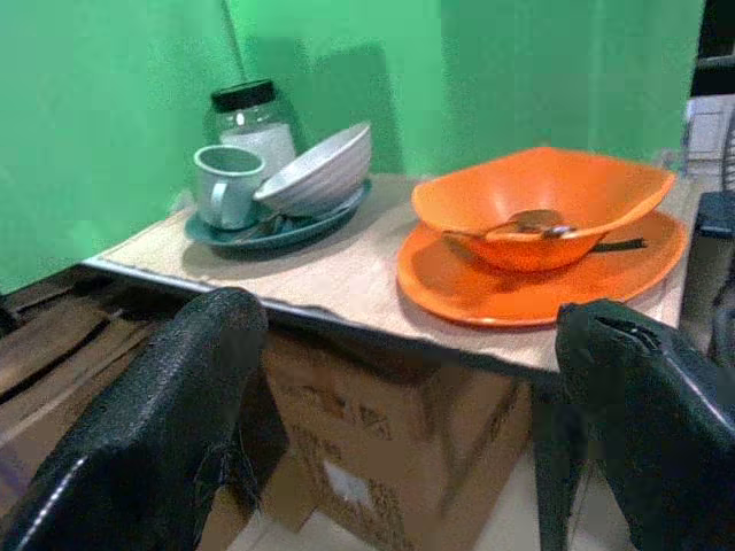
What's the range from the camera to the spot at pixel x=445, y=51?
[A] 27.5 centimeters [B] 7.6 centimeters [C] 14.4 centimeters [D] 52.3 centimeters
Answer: [D]
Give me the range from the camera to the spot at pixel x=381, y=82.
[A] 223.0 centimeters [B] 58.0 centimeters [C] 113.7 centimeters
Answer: [B]
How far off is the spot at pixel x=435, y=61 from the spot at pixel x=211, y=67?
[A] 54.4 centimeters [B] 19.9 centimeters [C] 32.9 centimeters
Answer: [C]
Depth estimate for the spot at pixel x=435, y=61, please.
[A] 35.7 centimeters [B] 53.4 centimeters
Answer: [B]
